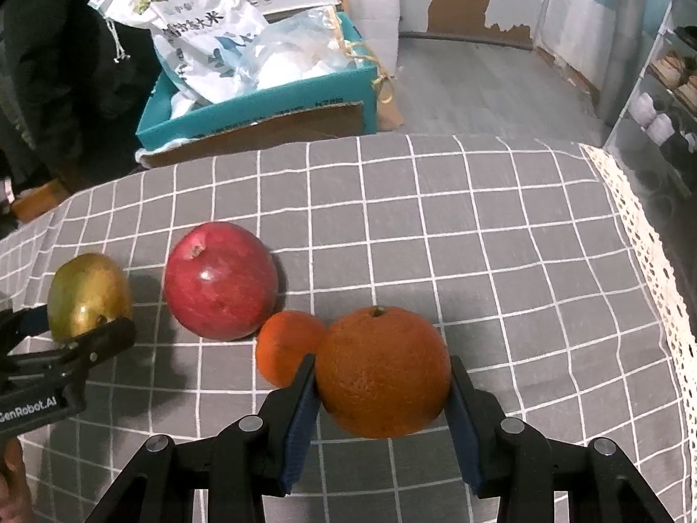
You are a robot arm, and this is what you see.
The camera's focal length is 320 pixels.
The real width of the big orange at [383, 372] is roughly 4.2 cm.
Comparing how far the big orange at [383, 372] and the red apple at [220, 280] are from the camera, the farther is the red apple.
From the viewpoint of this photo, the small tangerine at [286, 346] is 15.5 cm away.
